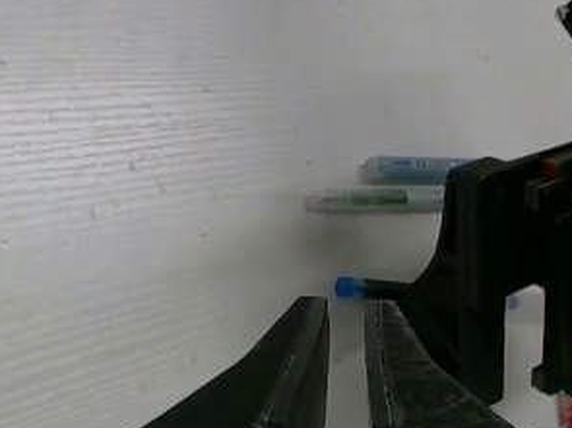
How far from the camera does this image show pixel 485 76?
42.6 cm

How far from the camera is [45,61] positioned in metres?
0.299

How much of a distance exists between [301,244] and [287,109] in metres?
0.063

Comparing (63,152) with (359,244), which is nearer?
(63,152)

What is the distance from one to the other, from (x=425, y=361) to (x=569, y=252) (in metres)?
0.168

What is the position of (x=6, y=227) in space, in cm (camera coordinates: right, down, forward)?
(-9.7, 0.5, 27.9)

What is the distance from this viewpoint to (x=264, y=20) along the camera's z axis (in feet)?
1.165

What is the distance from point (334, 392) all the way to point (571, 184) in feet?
0.464

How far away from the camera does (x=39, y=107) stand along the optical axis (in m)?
0.294

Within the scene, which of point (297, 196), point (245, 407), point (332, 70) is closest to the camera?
point (245, 407)

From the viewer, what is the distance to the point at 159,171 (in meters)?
0.313

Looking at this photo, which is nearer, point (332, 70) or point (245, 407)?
point (245, 407)

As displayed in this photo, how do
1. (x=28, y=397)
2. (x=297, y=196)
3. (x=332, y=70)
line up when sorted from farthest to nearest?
(x=332, y=70) > (x=297, y=196) > (x=28, y=397)

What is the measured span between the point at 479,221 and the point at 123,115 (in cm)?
14.8

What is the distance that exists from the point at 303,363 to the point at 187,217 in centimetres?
21.1

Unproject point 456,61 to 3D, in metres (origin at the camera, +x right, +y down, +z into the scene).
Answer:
(0.095, -0.085, 0.416)

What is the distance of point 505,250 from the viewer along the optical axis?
0.259 meters

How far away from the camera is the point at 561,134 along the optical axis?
0.451 m

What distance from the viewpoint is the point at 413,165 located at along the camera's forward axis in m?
0.370

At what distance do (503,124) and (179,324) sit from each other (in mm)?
227

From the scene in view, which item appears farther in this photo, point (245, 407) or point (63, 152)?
point (63, 152)

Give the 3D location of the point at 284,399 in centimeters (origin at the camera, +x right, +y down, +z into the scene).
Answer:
(0.0, 2.3, 9.3)

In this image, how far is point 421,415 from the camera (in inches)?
3.33
